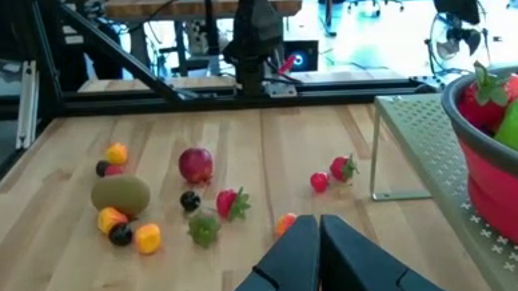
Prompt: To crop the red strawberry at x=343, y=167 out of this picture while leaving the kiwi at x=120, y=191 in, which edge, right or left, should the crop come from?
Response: right

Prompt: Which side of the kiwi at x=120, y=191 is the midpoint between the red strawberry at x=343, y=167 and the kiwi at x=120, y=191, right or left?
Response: right

